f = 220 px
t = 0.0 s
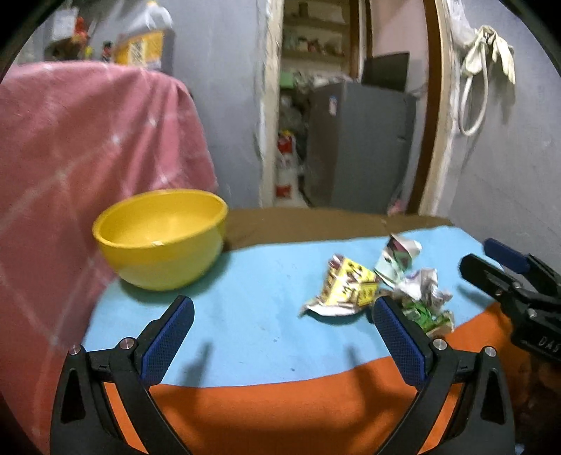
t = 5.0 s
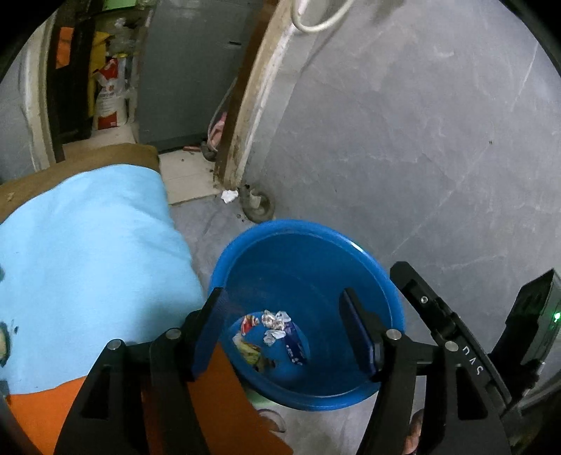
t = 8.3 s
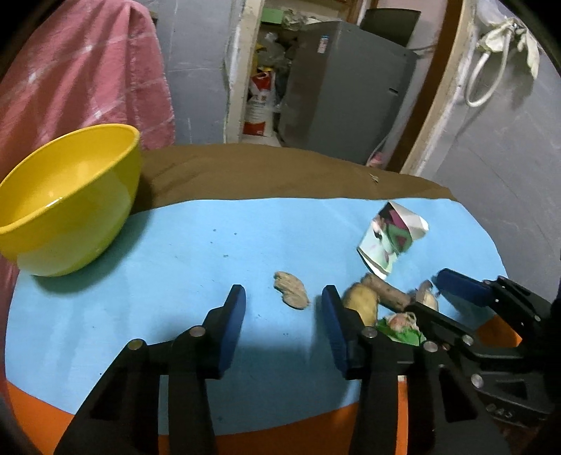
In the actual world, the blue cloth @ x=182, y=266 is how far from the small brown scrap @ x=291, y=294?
0.067 m
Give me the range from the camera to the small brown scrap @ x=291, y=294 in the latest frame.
0.122 m
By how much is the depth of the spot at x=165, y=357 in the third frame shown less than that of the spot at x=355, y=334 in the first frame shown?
0.092 m
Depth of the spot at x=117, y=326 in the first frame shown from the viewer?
0.136 m
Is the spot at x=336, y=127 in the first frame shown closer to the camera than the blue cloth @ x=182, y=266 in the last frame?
no
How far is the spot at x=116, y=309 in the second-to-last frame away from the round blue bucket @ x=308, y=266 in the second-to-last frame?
0.326 m
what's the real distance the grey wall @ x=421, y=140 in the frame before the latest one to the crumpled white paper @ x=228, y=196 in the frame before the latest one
0.747 m
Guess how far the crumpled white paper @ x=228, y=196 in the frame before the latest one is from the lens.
0.890 m
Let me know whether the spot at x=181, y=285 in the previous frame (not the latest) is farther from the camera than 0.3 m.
no
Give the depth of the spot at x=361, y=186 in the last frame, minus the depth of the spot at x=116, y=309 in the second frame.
0.117 m
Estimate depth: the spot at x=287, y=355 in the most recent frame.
0.099 m
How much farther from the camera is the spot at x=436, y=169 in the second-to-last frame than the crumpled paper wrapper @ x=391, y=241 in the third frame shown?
0.220 m
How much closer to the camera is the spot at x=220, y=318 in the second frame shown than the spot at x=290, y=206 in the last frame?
0.067 m
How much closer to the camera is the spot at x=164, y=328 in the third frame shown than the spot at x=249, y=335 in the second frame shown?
0.325 m
